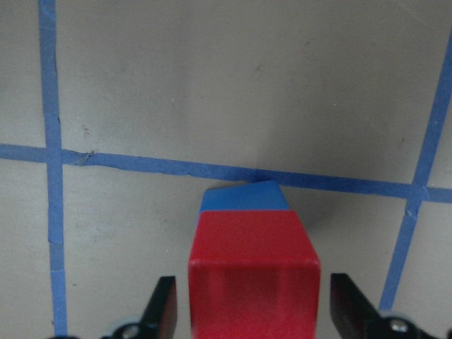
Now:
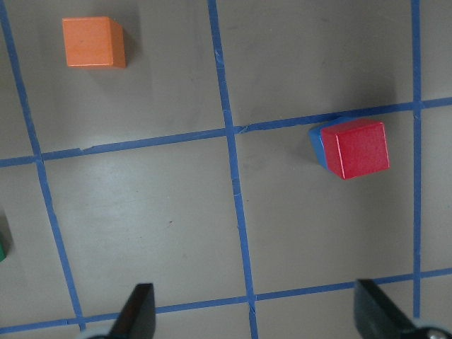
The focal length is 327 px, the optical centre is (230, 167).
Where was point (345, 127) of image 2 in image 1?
[242, 230]
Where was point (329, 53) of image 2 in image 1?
[273, 52]
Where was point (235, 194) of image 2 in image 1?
[54, 269]
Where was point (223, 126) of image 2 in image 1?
[43, 143]
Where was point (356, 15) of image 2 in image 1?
out of view
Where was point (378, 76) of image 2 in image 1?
[360, 121]
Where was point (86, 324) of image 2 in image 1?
out of view
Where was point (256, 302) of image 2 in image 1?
out of view
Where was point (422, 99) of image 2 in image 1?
[430, 185]
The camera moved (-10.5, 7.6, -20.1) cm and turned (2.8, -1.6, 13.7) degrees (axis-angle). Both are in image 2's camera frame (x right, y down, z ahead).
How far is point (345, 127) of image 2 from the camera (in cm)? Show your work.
Match in image 1: (242, 230)
Lens distortion: small
With the camera's turn undone = (242, 230) rotated by (-2.8, 1.6, -13.7) degrees = (268, 241)
Shift in y = 241 - 127 = 114 px
Pixels from centre = 241 - 167 = 74 px
Depth = (focal length · move down - pixels from centre · move ahead) / shift = (327 · 7.6 - 74 · (-20.1)) / 114 = (2485.2 - (-1487.4)) / 114 = 3972.6 / 114 = 34.8 cm
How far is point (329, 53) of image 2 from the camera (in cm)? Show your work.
Match in image 1: (273, 52)
Lens distortion: small
With the camera's turn undone = (273, 52) rotated by (-2.8, 1.6, -13.7) degrees = (255, 61)
Shift in x = 255 - 329 = -74 px
Pixels from centre = 255 - 230 = 25 px
Depth = (focal length · move right - pixels from centre · move ahead) / shift = (327 · (-10.5) - 25 · (-20.1)) / (-74) = (-3433.5 - (-502.5)) / (-74) = -2931 / (-74) = 39.6 cm
